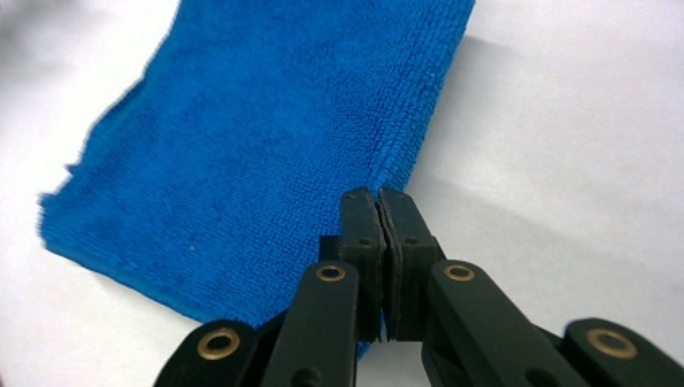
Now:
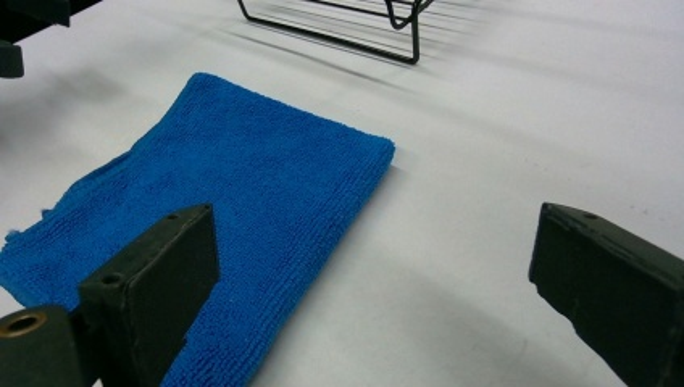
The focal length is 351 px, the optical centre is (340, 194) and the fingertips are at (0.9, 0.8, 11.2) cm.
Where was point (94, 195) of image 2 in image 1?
[122, 136]
